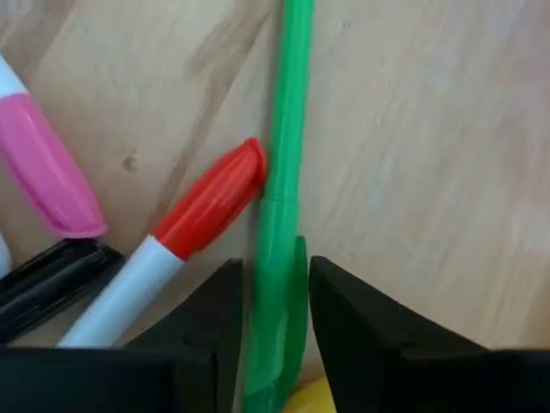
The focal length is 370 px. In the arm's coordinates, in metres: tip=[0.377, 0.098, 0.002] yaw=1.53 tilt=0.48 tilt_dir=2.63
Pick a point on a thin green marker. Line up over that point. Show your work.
Thin green marker: at (280, 172)
Spot straight below the gripper: (272, 270)
Offset right in the picture ≈ 0.000 m
Offset up in the picture ≈ 0.028 m
Picture right, in the arm's axes = (cos(yaw), sin(yaw)) = (cos(1.53), sin(1.53)) = (0.041, 0.999)
Picture up, in the arm's axes = (-sin(yaw), cos(yaw)) = (-0.999, 0.041)
Move = offset right · picture right + offset up · picture up = 0.000 · (0.041, 0.999) + 0.028 · (-0.999, 0.041) = (-0.028, 0.001) m
Target = tip + move = (0.377, 0.098) + (-0.028, 0.001) = (0.349, 0.099) m
Distance to move = √((-0.028)² + 0.001²) = 0.028 m
Lined up before the move (within 0.02 m)? 0.028 ≥ 0.02, so no
